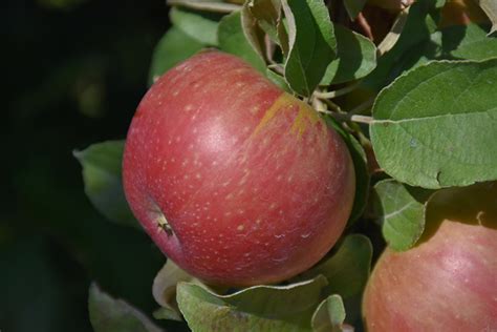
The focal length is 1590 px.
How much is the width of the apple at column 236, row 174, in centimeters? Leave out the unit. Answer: 7.5
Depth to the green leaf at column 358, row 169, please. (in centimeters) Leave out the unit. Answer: 52.9
